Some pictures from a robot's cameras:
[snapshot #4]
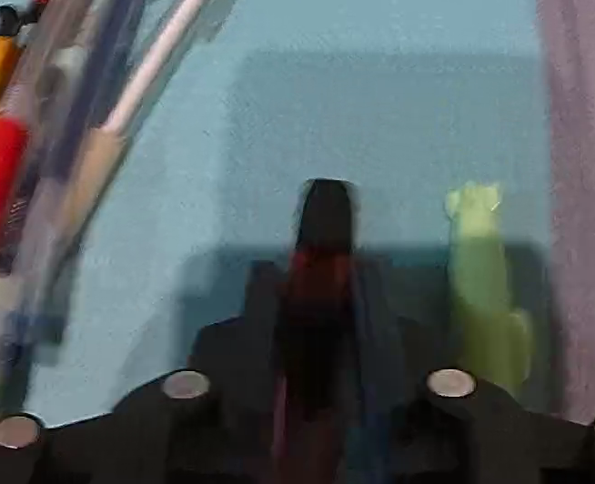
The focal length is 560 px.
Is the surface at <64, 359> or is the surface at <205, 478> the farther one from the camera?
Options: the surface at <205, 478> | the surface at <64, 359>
the surface at <64, 359>
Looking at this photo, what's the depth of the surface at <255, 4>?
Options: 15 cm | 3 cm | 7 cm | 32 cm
15 cm
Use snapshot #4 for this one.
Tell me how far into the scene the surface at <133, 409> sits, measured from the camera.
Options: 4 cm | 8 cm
8 cm
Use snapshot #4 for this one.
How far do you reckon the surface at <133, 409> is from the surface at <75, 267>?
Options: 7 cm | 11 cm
7 cm
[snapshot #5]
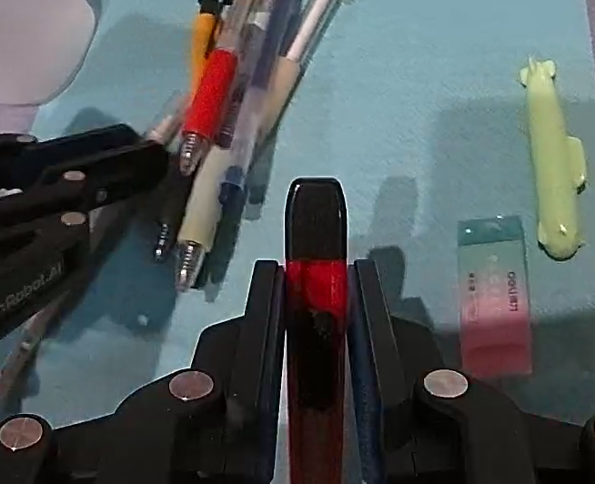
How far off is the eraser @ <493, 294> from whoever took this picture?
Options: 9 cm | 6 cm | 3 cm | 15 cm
15 cm
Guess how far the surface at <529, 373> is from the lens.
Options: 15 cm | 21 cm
15 cm
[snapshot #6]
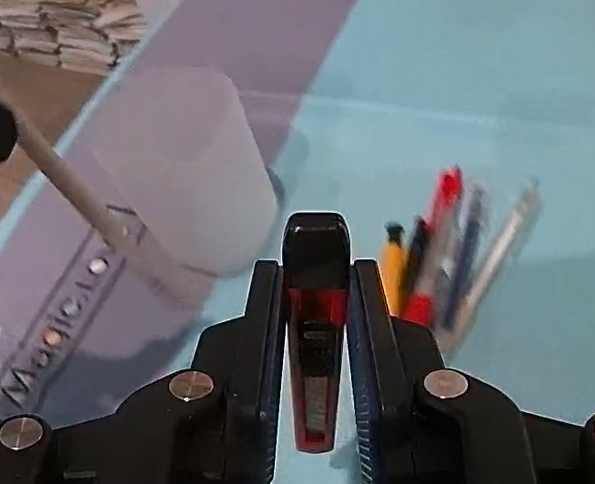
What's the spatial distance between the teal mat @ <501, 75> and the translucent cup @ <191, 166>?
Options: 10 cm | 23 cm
23 cm
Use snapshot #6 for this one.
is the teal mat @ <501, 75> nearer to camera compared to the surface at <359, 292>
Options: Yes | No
No
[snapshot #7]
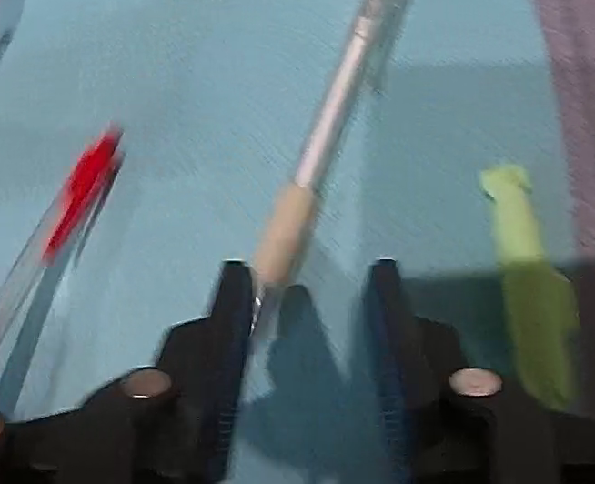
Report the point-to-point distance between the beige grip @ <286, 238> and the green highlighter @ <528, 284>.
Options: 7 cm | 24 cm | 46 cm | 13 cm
7 cm
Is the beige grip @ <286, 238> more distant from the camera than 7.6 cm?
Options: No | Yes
Yes
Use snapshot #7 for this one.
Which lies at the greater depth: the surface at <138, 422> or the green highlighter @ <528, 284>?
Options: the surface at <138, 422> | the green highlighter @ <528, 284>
the green highlighter @ <528, 284>
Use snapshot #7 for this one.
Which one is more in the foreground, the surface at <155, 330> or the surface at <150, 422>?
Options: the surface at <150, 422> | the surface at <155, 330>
the surface at <150, 422>
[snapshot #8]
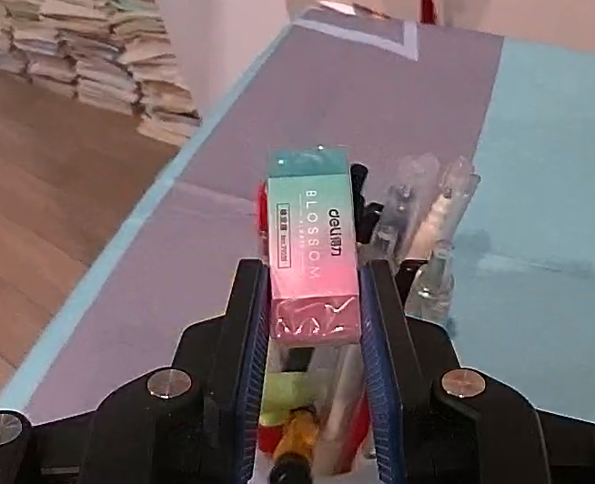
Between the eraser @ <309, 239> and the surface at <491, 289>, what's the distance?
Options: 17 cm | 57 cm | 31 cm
17 cm
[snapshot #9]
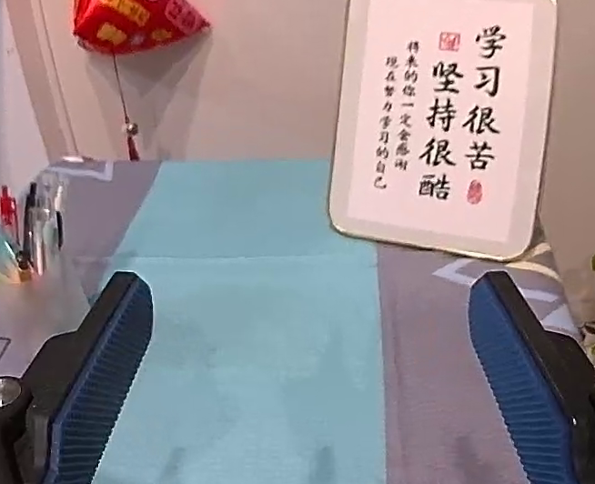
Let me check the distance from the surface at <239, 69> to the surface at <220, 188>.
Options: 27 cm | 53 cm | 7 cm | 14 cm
27 cm
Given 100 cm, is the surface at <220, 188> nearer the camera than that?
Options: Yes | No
Yes
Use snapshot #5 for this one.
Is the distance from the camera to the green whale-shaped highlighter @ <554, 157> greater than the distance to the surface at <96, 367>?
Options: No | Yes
No
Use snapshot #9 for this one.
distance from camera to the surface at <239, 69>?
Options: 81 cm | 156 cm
81 cm
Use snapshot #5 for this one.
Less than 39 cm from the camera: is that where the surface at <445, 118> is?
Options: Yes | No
Yes
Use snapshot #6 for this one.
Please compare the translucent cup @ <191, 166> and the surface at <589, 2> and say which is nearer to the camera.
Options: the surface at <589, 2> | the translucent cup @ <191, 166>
the translucent cup @ <191, 166>
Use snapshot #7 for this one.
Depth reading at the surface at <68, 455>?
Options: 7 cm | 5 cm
7 cm
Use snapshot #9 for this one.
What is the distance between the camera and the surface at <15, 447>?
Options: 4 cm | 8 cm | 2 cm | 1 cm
8 cm
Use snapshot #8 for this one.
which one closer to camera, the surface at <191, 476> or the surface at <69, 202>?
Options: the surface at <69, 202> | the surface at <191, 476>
the surface at <191, 476>
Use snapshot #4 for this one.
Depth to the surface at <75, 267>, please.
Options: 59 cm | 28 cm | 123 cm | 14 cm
14 cm
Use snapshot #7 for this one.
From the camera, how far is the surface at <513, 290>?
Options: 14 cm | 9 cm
14 cm
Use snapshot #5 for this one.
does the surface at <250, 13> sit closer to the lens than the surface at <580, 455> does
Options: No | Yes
No
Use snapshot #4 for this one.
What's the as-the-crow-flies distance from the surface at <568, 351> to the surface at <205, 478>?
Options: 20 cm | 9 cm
9 cm
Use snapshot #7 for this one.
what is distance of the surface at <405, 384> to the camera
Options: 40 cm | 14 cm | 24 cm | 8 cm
8 cm
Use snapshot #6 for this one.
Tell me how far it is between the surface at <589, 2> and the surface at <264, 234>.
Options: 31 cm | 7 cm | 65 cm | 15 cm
31 cm
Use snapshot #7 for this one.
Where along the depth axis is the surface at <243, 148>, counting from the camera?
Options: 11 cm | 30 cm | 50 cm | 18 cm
18 cm
